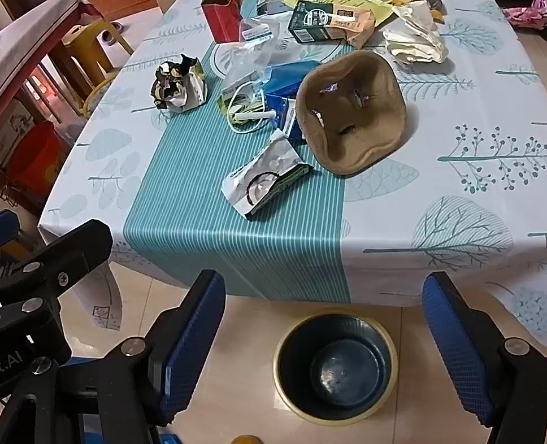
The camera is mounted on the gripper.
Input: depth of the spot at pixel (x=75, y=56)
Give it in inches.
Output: Around 56.8 in
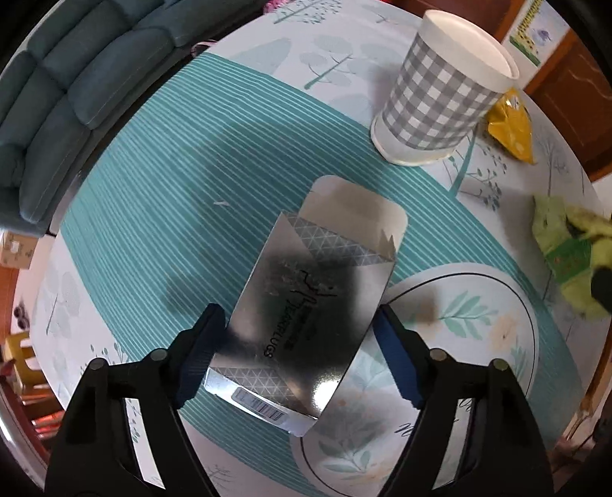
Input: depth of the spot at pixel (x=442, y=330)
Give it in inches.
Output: Around 4.7 in
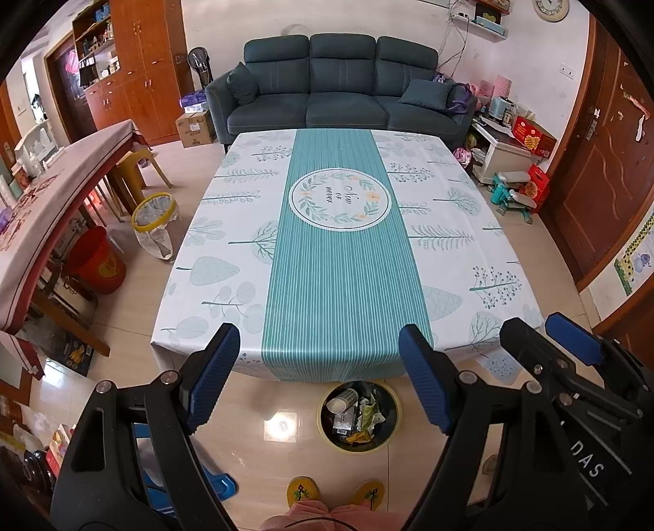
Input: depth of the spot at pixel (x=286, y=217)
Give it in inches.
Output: Around 17.8 in
